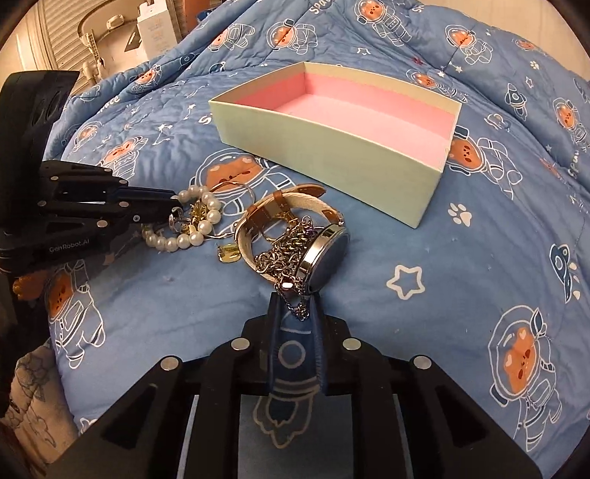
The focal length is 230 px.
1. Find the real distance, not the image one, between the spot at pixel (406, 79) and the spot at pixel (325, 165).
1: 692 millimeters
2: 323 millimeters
2
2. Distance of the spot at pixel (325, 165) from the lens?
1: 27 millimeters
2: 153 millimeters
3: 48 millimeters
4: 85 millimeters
2
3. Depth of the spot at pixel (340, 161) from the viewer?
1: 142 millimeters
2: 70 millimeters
1
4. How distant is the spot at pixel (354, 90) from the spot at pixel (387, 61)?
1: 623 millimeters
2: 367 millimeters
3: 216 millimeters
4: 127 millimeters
3
